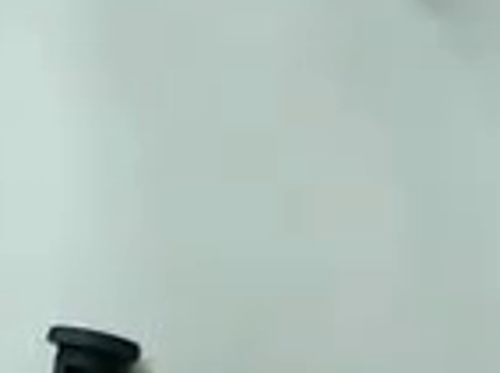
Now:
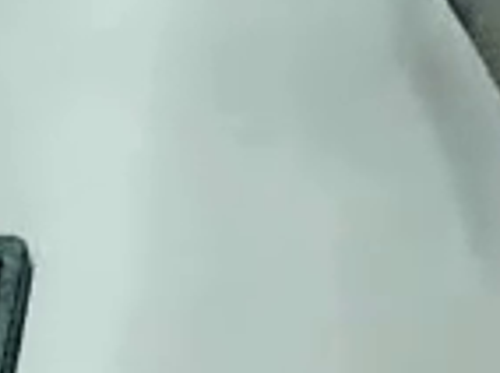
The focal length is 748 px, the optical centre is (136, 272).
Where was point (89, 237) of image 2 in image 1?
[12, 98]
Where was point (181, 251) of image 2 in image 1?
[116, 94]
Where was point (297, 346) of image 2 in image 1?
[266, 171]
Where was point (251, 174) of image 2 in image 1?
[179, 6]
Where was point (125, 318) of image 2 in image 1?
[65, 174]
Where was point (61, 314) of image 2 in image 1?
out of view
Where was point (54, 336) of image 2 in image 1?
out of view
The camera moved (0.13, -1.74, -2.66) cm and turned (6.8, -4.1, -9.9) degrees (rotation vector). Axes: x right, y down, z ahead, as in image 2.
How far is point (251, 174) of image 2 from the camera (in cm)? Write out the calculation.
Match in image 1: (179, 6)
Lens distortion: too large to triangulate
Estimated depth ~ 25.8 cm
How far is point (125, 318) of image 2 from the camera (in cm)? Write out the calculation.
Match in image 1: (65, 174)
Lens distortion: small
Without the rotation = (65, 174) rotated by (-6.8, 4.1, 9.9) degrees = (129, 257)
Parallax in y = 257 - 318 = -61 px
Pixels from centre = 257 - 272 = -15 px
Depth = (focal length * move down - pixels from centre * move ahead) / parallax = (748 * (-1.74) - (-15) * (-2.66)) / (-61) = (-1301.52 - 39.9) / (-61) = -1341.42 / (-61) = 22.0 cm
